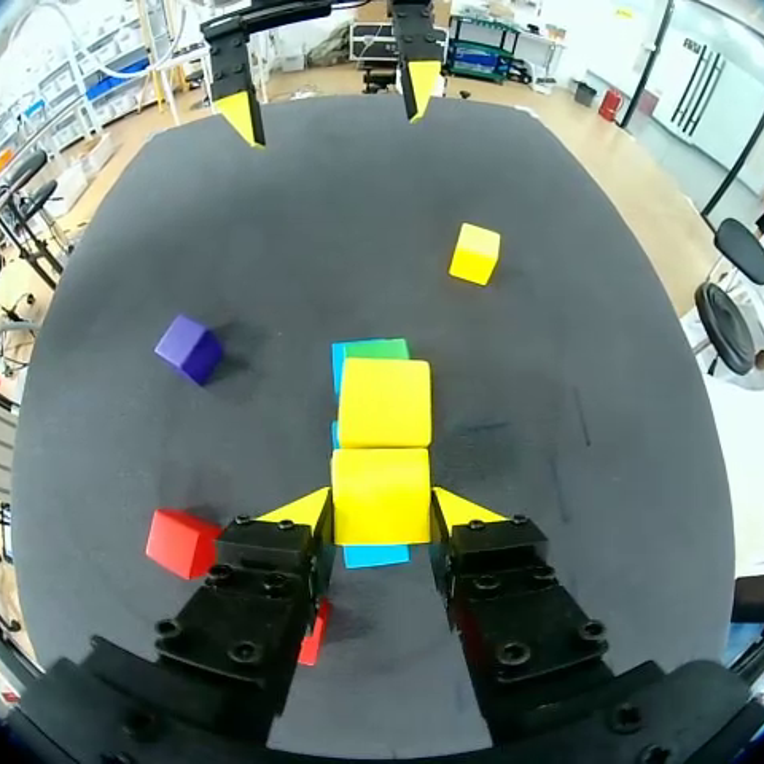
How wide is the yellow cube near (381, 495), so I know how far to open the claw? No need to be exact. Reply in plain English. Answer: Side to side, the width of the yellow cube near (381, 495) is about 0.03 m.
